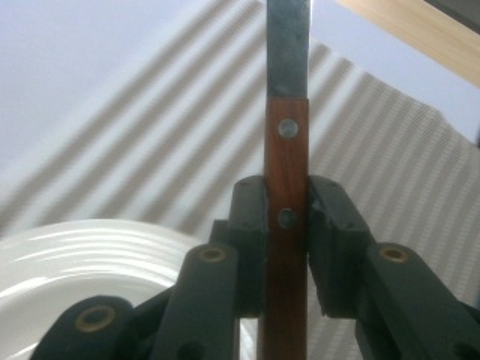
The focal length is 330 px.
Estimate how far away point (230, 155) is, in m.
0.227
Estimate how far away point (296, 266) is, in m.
0.089
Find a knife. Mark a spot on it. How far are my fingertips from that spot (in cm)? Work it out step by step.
Where the fingertips would meet: at (281, 205), depth ≈ 11.2 cm
Knife: at (285, 173), depth ≈ 8.7 cm
Ahead = object depth − fingertip depth = 8.7 − 11.2 = -2.5 cm
Right of the fingertips ≈ -0.1 cm
Down from the fingertips ≈ -1.0 cm
Total distance = √(ahead² + right² + down²) = √((-2.5)² + (-0.1)² + (-1.0)²) = 2.7 cm
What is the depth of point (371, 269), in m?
0.067
